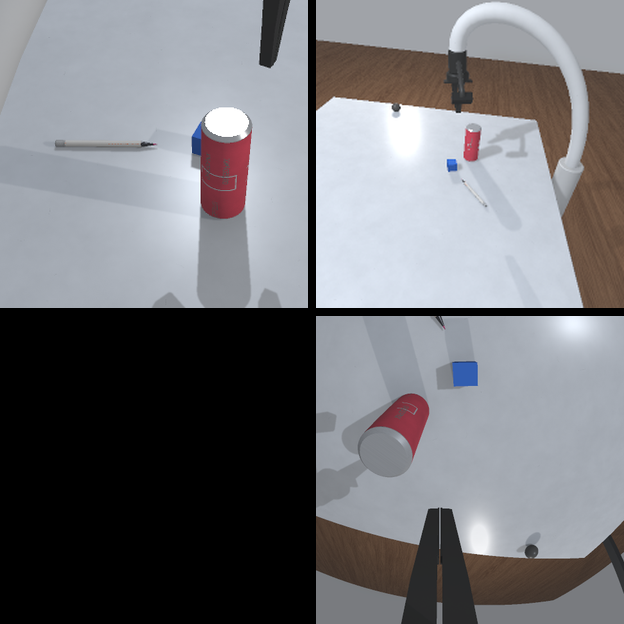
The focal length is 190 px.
<question>How far does the camera sit from the cube at (464,373)? Round it. Reply in plain English.</question>
<answer>It's roughly 0.21 meters from the lens.</answer>
<question>How far away does the can at (394,436) sit from the point where this was shot? Round it. Reply in plain English.</question>
<answer>The can at (394,436) sits about 0.14 meters away.</answer>
<question>need distance the cube at (464,373) to the ball at (531,551)
Round it. Reply in plain English.</question>
<answer>Straight line: 0.46 meters.</answer>
<question>What's the camera depth reading for the ball at (531,551)? Round it. Reply in plain English.</question>
<answer>Maybe 0.47 meters.</answer>
<question>How far is the point at (503,325) from where the picture was taken? Round it. Reply in plain English.</question>
<answer>Roughly 0.20 meters from the viewpoint.</answer>
